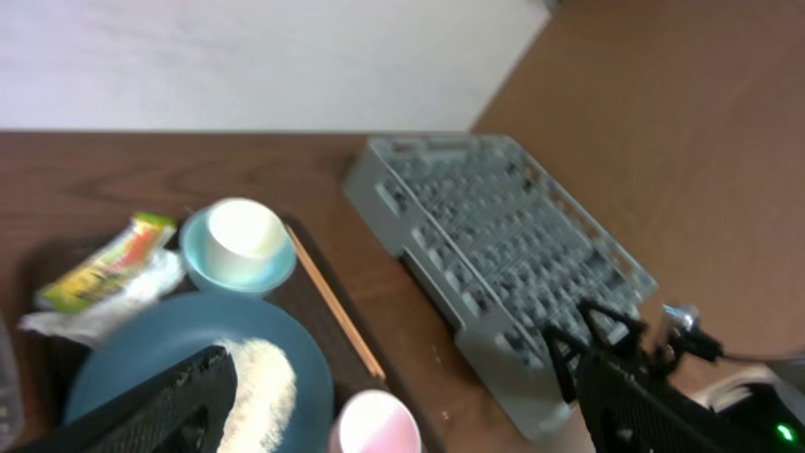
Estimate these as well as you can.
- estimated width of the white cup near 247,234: 7.5 centimetres.
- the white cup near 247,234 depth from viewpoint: 43.0 centimetres.
